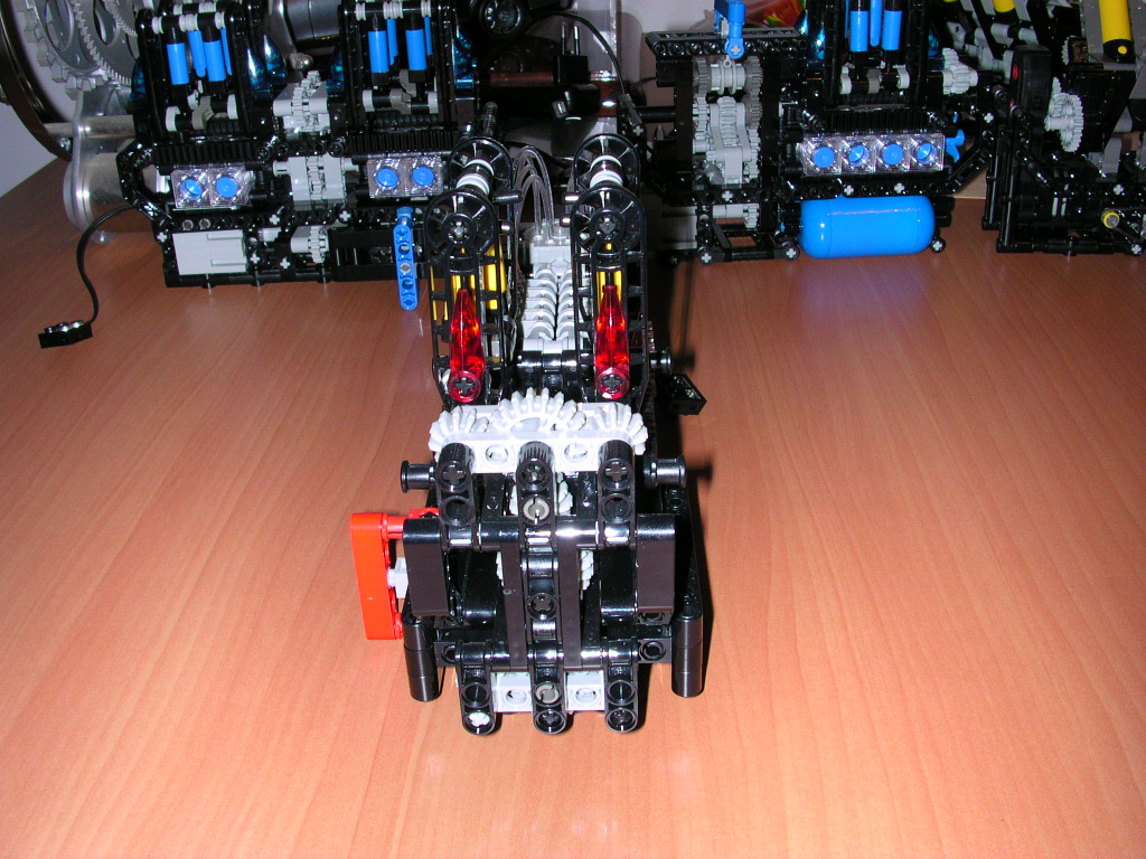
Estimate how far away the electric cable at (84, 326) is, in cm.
54.9
